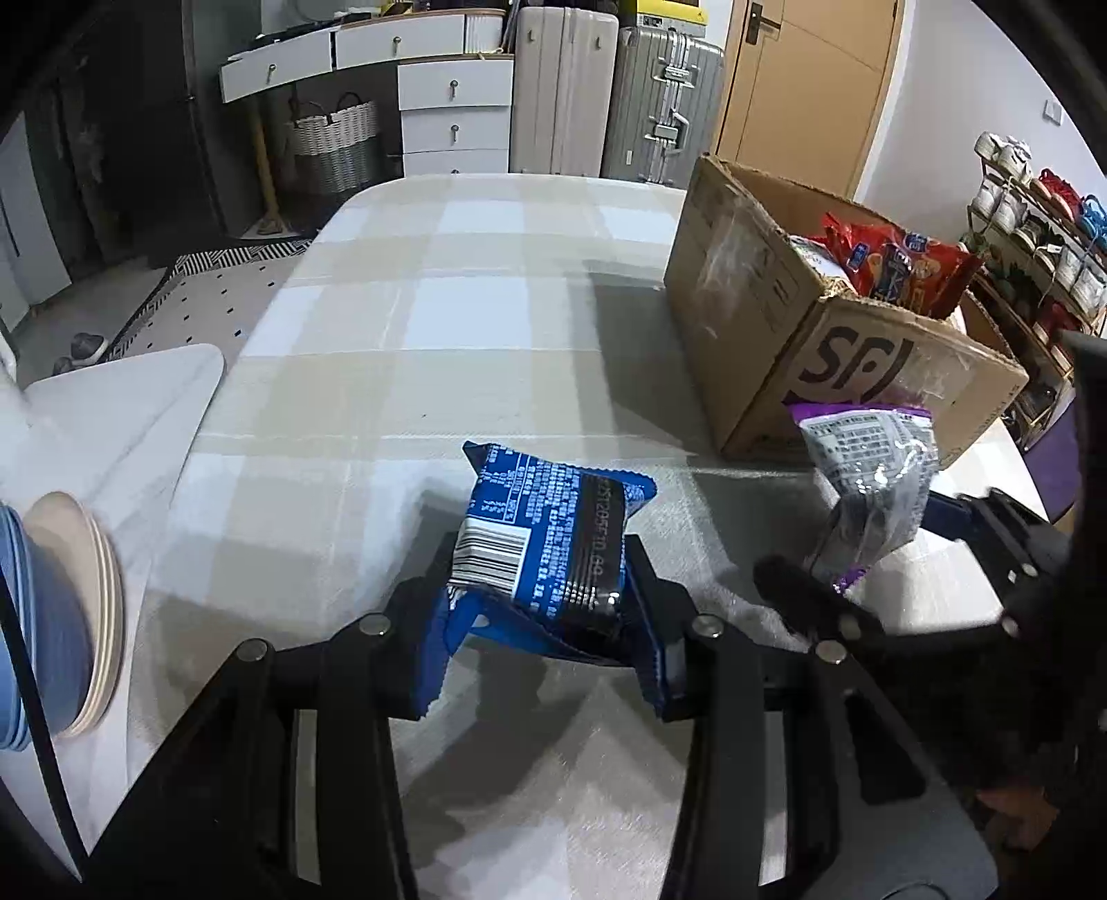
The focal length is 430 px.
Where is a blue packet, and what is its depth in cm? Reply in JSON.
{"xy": [540, 538], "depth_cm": 10.4}
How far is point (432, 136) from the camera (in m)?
1.21
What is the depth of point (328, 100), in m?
1.13
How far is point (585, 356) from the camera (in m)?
0.25
